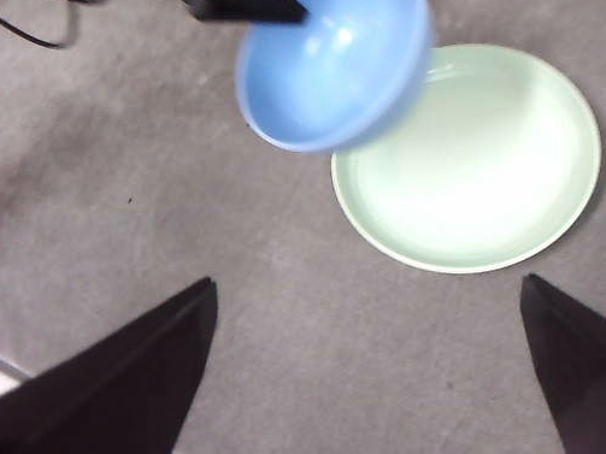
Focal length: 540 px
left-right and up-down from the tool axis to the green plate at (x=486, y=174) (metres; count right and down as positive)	[+0.092, +0.090]
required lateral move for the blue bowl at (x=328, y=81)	left
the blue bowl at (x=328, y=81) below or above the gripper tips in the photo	above
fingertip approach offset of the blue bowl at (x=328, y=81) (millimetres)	292
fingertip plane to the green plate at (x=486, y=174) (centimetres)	29.0
